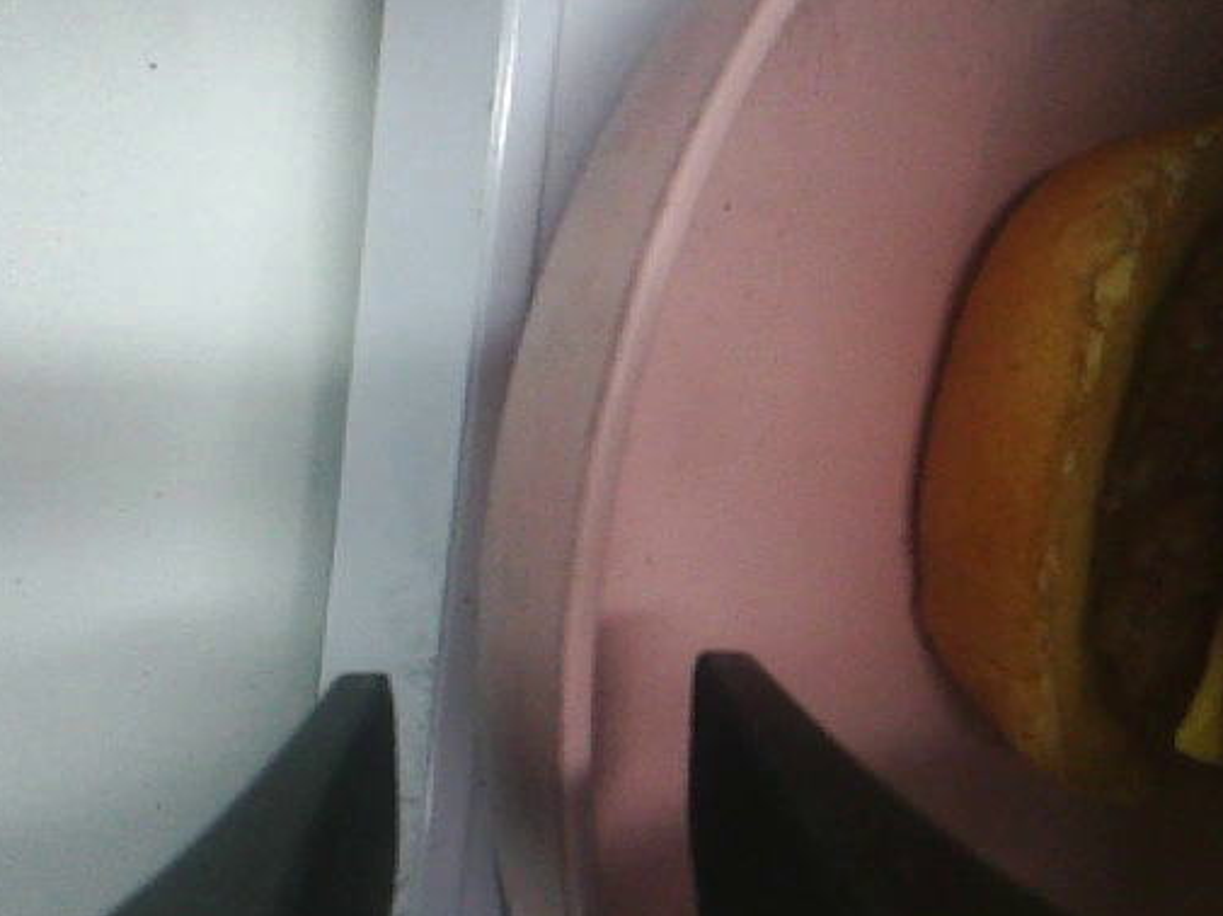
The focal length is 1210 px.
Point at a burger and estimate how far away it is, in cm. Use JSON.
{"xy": [1059, 456], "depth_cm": 17.3}
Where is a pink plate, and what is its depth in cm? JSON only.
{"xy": [768, 262], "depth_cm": 16.4}
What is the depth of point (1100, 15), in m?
0.19
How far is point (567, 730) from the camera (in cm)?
11.0
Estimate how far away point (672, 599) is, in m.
0.16
